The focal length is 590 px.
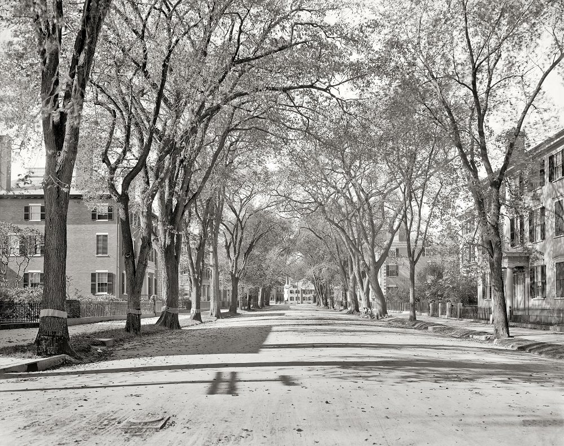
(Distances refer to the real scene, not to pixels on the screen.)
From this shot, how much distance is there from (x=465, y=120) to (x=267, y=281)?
47288mm

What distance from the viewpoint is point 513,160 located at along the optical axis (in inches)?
832

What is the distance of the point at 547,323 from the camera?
94.3ft

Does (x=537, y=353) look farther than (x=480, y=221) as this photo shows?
No

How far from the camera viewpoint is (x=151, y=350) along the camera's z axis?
638 inches

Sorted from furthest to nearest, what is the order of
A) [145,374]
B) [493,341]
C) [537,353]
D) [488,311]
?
[488,311], [493,341], [537,353], [145,374]

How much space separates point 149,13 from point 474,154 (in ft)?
39.8

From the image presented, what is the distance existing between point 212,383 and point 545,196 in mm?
28949

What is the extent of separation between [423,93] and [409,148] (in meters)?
7.37

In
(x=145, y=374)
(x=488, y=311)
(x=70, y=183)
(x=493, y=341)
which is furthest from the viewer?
(x=488, y=311)

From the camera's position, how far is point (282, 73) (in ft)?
65.2

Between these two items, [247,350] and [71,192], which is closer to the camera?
[247,350]

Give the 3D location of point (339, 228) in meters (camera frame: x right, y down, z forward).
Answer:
(3.91, 0.36, 40.19)

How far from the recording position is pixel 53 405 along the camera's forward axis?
759 cm

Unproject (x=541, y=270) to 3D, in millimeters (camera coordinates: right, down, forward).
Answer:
(15008, 2727, 34406)

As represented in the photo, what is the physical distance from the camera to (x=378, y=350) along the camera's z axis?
1543 centimetres

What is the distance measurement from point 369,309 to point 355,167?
41.1 ft

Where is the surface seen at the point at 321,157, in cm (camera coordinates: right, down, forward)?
(240, -398, 3631)

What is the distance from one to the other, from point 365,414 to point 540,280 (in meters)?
30.9

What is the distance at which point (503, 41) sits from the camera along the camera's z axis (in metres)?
20.2

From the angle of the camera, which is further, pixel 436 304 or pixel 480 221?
pixel 436 304

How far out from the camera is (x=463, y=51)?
21000 mm

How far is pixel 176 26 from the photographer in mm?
17734
